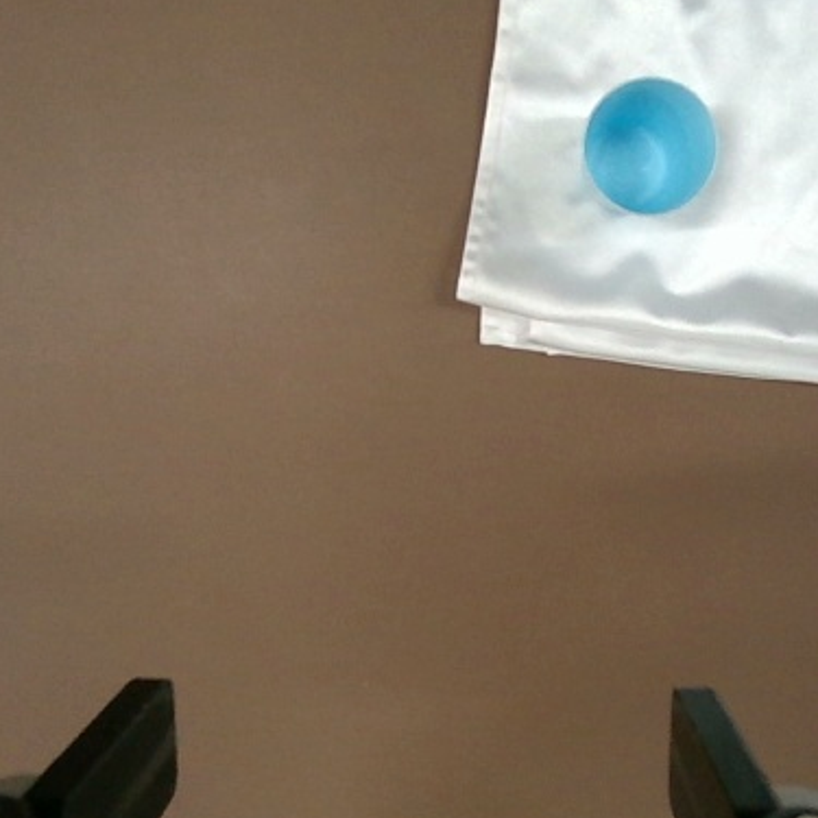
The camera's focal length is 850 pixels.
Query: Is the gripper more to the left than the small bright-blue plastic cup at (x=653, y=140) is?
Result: Yep.
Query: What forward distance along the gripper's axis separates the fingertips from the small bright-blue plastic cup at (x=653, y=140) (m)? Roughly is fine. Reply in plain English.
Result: Along the tool axis, the small bright-blue plastic cup at (x=653, y=140) sits beyond the tool tip by 0.32 m.
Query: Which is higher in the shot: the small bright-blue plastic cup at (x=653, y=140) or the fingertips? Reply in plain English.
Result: In the shot, the small bright-blue plastic cup at (x=653, y=140) appears higher than the fingertips.
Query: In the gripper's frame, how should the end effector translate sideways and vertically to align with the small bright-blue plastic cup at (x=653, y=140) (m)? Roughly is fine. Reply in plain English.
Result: The alignment correction needed for the small bright-blue plastic cup at (x=653, y=140) in the tool frame is 0.11 m right and 0.18 m up.
